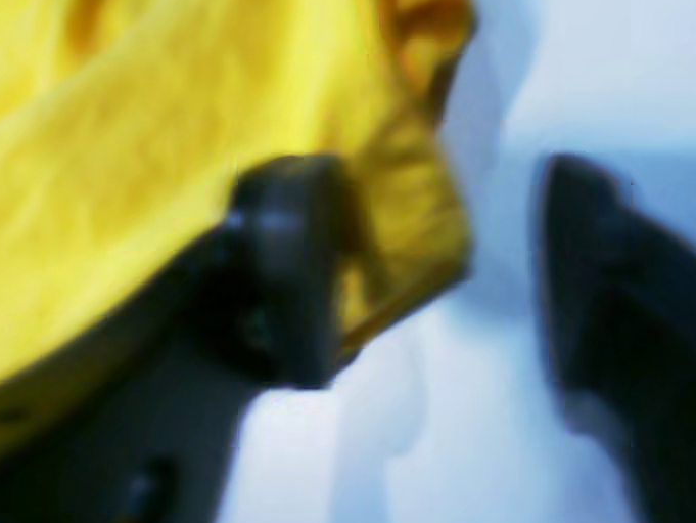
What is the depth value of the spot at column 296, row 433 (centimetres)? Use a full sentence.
The spot at column 296, row 433 lies at roughly 15.0 cm from the camera.
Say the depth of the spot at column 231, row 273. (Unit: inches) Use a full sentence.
In camera coordinates, the spot at column 231, row 273 has a depth of 3.4 in.
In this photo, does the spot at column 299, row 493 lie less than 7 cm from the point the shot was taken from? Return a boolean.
false
